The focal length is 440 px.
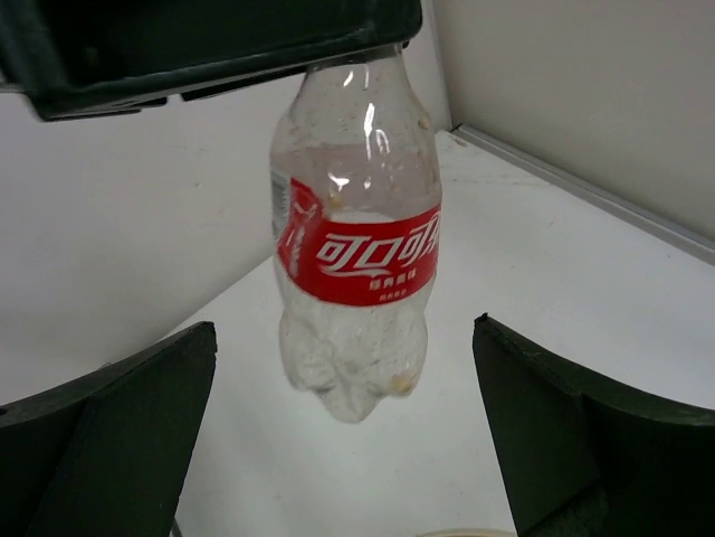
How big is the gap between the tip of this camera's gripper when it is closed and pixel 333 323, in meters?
0.008

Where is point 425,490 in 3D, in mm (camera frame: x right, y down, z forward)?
(70, 236, 473)

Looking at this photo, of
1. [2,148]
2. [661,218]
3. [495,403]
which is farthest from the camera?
[661,218]

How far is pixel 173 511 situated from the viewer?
11.6cm

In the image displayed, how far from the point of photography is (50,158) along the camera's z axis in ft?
1.653

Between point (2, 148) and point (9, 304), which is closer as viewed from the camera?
point (2, 148)

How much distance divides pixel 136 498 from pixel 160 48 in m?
0.100

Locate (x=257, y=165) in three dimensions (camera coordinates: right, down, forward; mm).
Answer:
(-154, -161, 666)

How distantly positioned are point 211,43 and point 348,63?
0.114 ft

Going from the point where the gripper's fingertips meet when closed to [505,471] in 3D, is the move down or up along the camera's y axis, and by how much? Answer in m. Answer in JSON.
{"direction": "down", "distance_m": 0.034}

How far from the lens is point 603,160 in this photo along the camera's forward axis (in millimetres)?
643

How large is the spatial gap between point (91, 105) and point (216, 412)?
1.853 feet

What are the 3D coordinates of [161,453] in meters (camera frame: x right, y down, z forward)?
(-0.049, 0.045, 0.108)

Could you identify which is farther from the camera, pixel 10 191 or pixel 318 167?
pixel 10 191

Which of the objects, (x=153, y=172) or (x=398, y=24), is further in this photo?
(x=153, y=172)

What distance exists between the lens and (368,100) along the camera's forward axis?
12.6cm

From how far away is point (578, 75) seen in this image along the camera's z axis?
59.0 centimetres

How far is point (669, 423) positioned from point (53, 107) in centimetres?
12.6

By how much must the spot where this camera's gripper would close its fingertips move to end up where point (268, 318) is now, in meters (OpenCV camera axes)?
(-0.132, 0.051, 0.518)

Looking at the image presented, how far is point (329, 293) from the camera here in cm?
14.2

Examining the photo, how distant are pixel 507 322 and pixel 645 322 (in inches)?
6.19

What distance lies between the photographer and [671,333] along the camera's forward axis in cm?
50.6

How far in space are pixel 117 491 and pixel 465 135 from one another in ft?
2.672

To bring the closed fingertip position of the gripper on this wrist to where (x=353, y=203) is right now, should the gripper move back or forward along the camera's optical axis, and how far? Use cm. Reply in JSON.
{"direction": "back", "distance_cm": 2.0}

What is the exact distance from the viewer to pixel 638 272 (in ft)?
1.845

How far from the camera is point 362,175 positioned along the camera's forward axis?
130 mm

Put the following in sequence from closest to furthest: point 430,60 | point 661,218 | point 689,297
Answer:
point 689,297
point 661,218
point 430,60
